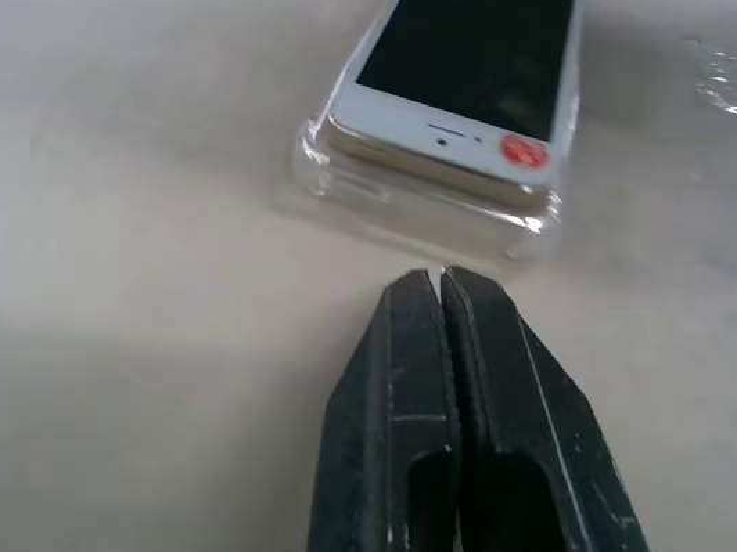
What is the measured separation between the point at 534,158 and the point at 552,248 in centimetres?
2.0

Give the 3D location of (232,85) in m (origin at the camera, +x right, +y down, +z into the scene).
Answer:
(-0.034, -0.048, 0.137)

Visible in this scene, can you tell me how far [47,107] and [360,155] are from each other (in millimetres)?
73

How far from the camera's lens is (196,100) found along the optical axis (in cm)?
13.2

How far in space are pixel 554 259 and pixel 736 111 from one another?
0.099 metres

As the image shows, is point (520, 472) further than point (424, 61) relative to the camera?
No

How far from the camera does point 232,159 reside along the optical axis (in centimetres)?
12.4

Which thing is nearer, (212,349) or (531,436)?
(531,436)

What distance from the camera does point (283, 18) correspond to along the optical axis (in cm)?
15.8

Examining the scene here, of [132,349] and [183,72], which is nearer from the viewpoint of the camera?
[132,349]

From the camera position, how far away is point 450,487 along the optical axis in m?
0.060

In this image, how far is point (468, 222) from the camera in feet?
0.379

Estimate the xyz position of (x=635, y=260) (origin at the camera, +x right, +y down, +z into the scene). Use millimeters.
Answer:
(60, -3, 121)

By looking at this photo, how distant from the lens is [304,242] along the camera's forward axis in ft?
0.377

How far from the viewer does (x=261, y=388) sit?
0.092m

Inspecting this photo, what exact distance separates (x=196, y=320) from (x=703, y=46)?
193mm

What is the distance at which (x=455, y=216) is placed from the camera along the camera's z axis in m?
0.116
